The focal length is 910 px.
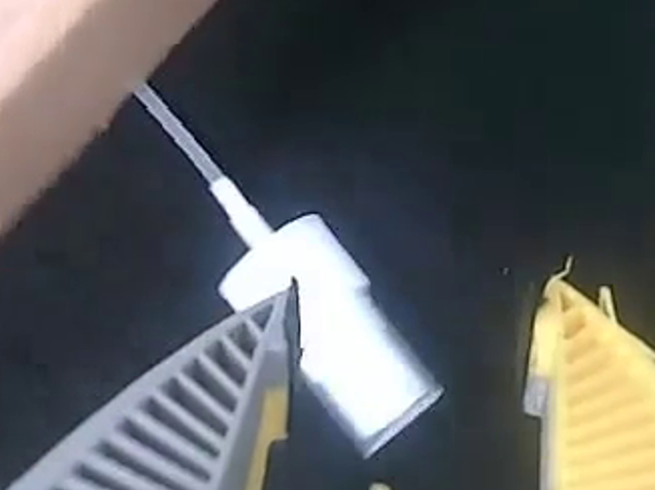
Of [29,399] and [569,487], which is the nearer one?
[569,487]

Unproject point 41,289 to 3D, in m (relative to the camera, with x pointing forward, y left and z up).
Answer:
(0.195, 0.059, -0.009)

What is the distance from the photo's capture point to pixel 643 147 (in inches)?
7.64

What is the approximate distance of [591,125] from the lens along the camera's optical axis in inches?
7.66

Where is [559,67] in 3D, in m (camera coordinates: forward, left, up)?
(0.195, -0.051, 0.039)

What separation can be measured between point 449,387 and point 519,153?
5.3 centimetres

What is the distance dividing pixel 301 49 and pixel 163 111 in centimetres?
3.3

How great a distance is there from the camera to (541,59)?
7.70 inches

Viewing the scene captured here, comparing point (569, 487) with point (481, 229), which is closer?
point (569, 487)

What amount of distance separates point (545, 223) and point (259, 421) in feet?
0.33

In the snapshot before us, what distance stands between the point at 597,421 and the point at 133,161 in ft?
0.40

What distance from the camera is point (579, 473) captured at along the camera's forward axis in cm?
9.8

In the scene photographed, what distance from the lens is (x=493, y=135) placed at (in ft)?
0.64

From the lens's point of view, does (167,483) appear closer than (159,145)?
Yes

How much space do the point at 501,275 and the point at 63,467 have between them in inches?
4.59

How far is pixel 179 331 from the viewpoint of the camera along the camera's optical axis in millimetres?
194

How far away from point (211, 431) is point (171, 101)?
106 mm

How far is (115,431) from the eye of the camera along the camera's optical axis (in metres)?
0.10

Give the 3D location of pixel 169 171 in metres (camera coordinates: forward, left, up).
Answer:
(0.196, 0.033, 0.016)

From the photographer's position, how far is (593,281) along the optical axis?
194 mm

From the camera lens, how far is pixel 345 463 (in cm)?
19.2
